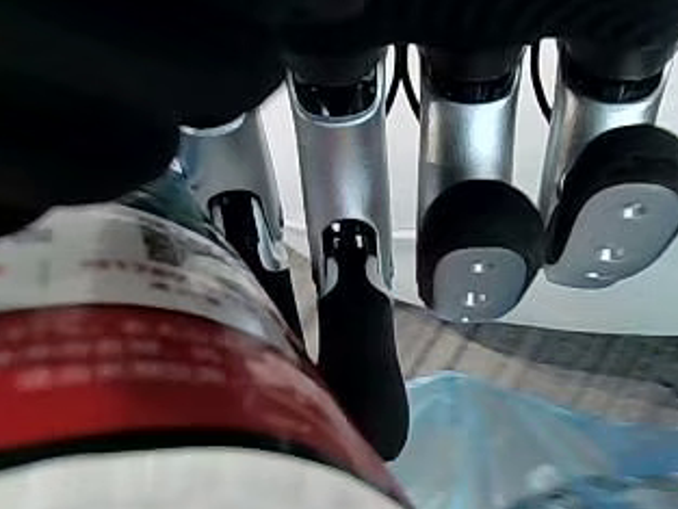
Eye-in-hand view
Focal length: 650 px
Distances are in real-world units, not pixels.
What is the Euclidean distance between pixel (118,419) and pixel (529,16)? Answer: 6.0 cm
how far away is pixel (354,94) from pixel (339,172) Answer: 1.6 cm
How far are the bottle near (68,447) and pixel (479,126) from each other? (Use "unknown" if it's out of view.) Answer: 8.0 cm
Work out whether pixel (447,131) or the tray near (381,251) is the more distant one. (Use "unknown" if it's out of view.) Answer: unknown
